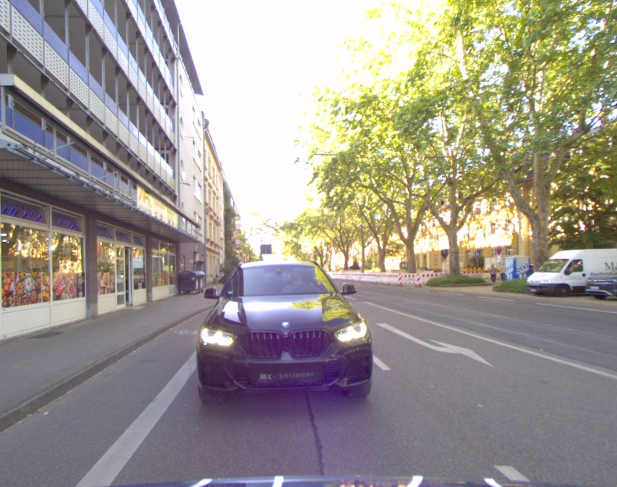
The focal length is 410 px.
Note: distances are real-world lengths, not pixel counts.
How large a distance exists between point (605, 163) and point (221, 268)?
37.6 metres

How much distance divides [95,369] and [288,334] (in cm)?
417

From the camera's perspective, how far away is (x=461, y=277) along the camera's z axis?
114 ft

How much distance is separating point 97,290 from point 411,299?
14.6 metres

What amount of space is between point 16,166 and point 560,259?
23.7 metres

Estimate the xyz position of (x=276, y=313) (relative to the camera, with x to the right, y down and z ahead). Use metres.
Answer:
(-0.43, 0.88, 5.04)

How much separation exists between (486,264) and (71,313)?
4371 cm

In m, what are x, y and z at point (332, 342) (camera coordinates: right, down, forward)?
(0.23, 1.00, 4.10)

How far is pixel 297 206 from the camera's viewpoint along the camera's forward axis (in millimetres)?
75450

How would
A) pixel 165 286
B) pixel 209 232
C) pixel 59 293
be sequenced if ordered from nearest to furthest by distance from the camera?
pixel 59 293 → pixel 165 286 → pixel 209 232

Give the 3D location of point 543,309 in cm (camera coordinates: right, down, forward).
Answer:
(837, 243, 1529)

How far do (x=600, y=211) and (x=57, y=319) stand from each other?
35.2 meters

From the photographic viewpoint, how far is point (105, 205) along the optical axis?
974 centimetres

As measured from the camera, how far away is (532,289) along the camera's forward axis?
72.8ft

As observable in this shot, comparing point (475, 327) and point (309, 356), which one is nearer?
point (309, 356)

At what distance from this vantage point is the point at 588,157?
3248cm

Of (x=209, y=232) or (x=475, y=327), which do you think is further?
(x=209, y=232)

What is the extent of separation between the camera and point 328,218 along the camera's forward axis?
220ft

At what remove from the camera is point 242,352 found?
403 centimetres

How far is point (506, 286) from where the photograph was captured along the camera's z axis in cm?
2552

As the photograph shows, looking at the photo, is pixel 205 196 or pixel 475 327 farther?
pixel 205 196

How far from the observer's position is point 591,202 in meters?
36.9

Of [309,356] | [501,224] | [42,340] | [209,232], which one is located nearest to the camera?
[309,356]
